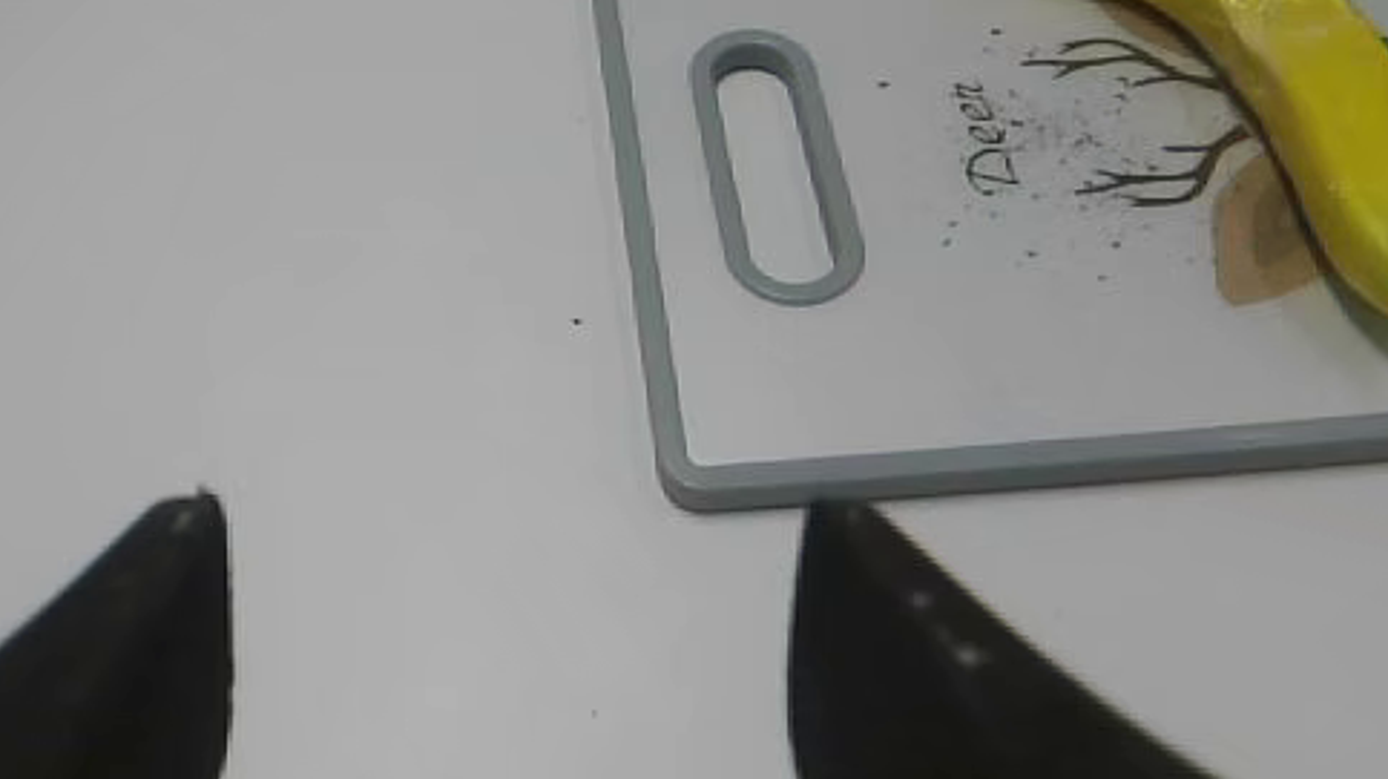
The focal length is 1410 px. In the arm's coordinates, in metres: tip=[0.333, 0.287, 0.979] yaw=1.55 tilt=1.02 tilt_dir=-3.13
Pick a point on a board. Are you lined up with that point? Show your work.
Board: pixel (711, 389)
Going straight down, the gripper lands: below the image
Error right in the image ~ 0.049 m
Error up in the image ~ 0.156 m
Image right, in the arm's axes = (cos(yaw), sin(yaw)) = (cos(1.55), sin(1.55)) = (0.021, 1.000)
Image up, in the arm's axes = (-sin(yaw), cos(yaw)) = (-1.000, 0.021)
Move = error right * image right + error up * image up = 0.049 * (0.021, 1.000) + 0.156 * (-1.000, 0.021) = (-0.155, 0.052) m
Target = tip + move = (0.333, 0.287) + (-0.155, 0.052) = (0.178, 0.339) m
Distance to move = sqrt((-0.155)**2 + 0.052**2) = 0.163 m
Lined up (within 0.02 m)? 0.163 >= 0.02, so no
